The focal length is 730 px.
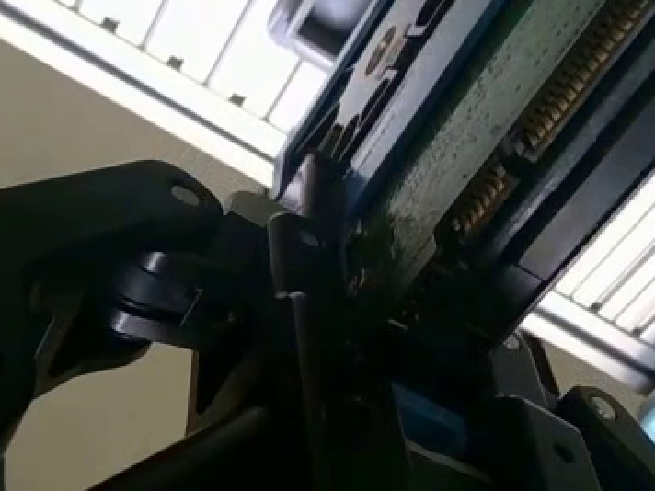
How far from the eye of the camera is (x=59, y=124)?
130.0 cm

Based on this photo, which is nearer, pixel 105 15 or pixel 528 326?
pixel 105 15

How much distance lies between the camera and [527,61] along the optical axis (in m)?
0.108

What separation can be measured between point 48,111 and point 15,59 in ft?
0.325

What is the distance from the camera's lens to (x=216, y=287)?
11.0 cm

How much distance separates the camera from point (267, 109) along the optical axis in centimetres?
43.1

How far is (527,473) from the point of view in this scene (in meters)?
0.090

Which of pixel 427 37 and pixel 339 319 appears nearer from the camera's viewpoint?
pixel 339 319

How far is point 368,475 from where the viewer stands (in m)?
0.078

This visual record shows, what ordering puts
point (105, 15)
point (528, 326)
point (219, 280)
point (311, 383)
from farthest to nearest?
1. point (528, 326)
2. point (105, 15)
3. point (219, 280)
4. point (311, 383)

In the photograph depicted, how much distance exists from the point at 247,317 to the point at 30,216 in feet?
0.119

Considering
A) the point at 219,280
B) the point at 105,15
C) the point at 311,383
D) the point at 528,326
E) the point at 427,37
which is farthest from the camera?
the point at 528,326

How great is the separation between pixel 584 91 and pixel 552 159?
0.033ft

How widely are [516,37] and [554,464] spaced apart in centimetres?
6.4

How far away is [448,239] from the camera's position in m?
0.111

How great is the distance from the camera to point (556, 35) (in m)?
0.103

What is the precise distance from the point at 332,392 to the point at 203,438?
0.016 metres

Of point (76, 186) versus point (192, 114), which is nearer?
point (76, 186)

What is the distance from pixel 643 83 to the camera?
0.097 m

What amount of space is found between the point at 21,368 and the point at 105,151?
131.5 centimetres

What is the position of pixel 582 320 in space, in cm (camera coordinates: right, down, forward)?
(17.6, 5.2, 49.8)

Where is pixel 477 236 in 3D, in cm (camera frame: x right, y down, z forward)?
(2.3, -0.1, 11.0)

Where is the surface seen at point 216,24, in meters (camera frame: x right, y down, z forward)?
(-0.062, -0.123, 0.408)
